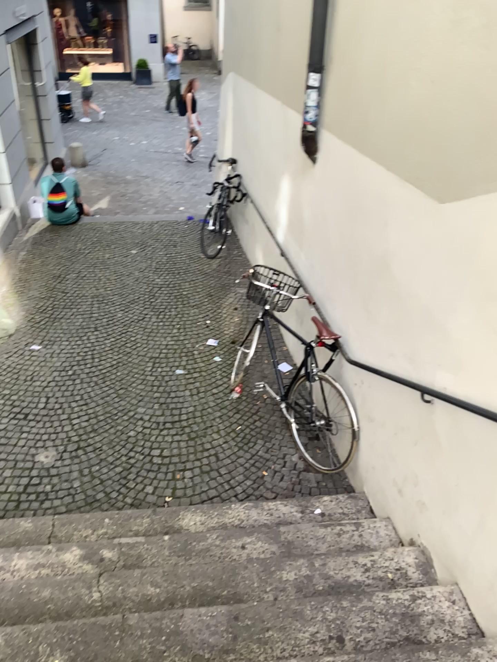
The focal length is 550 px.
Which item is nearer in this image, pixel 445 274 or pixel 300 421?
pixel 445 274

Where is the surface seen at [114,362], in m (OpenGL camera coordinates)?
(-1.16, -0.33, -4.77)

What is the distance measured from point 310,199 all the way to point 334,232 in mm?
623

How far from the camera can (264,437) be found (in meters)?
4.04

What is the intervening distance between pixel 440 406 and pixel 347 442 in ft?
4.00

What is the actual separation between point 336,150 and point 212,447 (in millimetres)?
2232

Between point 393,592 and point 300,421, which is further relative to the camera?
point 300,421

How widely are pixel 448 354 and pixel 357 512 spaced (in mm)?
1206

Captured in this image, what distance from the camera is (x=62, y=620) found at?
7.12ft

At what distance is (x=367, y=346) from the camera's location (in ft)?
10.9

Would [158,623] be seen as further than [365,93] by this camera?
No

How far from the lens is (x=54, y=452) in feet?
12.4

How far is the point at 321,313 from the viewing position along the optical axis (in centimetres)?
427

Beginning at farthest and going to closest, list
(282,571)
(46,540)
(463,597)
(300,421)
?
(300,421)
(46,540)
(282,571)
(463,597)

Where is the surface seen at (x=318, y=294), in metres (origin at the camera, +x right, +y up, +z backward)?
(0.56, 0.23, -4.32)

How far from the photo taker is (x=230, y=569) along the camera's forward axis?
257 centimetres

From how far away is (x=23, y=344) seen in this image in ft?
16.3

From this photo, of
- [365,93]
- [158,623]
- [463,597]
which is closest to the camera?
[158,623]

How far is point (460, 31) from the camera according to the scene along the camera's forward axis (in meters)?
2.16

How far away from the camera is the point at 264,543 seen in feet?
9.27

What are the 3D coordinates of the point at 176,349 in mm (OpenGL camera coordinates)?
(-648, -229, -4977)

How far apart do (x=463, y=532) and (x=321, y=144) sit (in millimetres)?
2805

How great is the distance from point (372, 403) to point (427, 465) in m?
0.68
